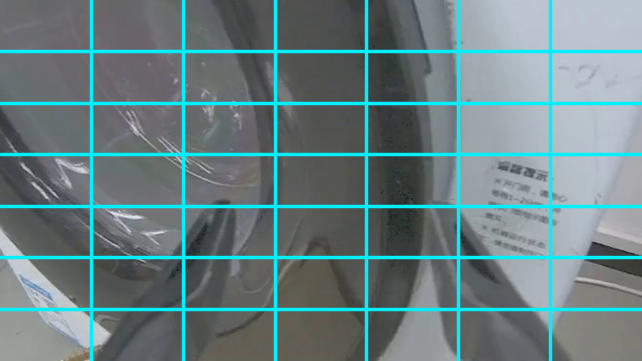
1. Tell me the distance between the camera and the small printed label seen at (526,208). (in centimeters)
20.8
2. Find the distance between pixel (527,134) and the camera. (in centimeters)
19.1
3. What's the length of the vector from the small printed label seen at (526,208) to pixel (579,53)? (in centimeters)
6.9
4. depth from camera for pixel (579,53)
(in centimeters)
16.8
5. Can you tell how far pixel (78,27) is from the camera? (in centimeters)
35.2
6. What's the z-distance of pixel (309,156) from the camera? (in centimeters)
19.7
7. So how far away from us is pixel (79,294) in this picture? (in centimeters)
43.4
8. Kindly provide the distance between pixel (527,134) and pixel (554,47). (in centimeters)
3.6
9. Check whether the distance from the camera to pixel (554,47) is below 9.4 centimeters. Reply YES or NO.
NO
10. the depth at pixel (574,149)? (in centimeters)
18.5
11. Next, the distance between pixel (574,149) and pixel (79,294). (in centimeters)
42.1
